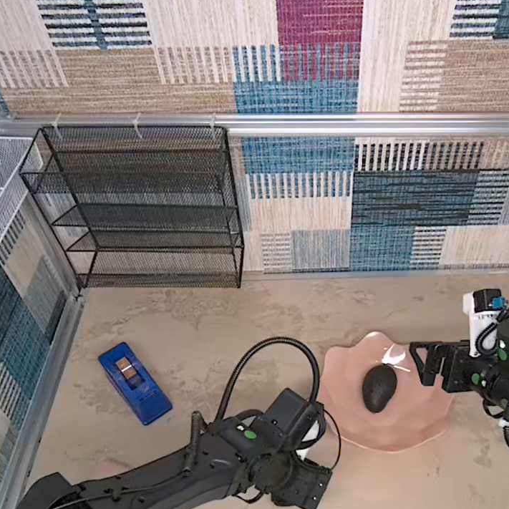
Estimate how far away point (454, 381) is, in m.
0.754
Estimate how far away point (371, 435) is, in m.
0.968
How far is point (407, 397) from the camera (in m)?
1.010
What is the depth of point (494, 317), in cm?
73.7
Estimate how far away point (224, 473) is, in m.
0.582
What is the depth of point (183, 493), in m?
0.539
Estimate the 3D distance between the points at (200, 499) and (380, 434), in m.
0.460
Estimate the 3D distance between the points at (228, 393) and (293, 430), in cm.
11.0
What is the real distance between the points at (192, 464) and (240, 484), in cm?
8.3
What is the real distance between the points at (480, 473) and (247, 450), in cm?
50.3
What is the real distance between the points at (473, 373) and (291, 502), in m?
0.311
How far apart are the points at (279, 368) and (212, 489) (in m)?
0.508
